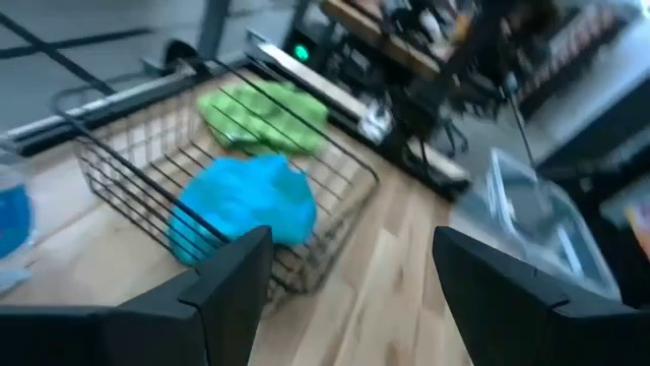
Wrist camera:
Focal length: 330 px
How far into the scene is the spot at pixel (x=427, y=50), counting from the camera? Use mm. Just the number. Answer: 1629
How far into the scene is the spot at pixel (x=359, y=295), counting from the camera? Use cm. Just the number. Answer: 43.8
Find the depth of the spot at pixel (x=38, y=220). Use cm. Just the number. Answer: 32.4
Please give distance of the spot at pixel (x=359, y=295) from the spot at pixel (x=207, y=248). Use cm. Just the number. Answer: 20.8
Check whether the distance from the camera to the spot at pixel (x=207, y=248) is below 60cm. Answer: yes
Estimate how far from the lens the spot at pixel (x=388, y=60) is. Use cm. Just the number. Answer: 159.9
